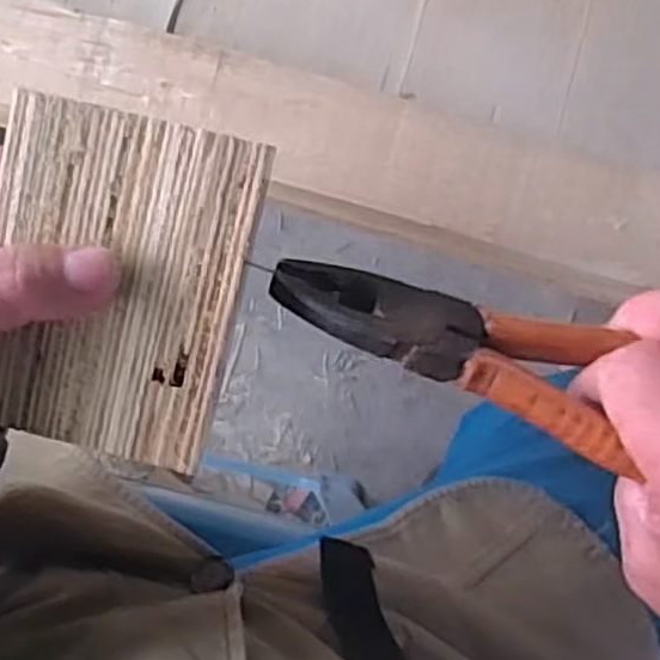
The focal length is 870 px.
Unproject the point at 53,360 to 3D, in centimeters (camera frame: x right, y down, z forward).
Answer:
(-9.9, 1.1, 29.5)

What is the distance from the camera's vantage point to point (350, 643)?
0.380 m

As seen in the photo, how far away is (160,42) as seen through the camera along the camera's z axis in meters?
0.423

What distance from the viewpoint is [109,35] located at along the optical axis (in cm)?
42.1

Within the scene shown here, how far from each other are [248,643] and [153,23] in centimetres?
30.4

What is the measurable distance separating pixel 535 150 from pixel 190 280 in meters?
0.226

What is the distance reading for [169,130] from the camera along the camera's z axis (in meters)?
0.281

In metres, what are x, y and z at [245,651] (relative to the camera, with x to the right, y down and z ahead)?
(-0.035, 0.125, 0.335)

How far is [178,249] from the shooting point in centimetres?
28.9

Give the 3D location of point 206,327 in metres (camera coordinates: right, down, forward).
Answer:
(-0.044, -0.001, 0.295)

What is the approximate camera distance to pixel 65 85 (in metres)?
0.415

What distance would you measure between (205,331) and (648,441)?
0.474 ft

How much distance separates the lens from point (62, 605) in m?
0.371

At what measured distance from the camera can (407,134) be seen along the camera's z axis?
43.9cm

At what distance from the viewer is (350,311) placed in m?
0.309
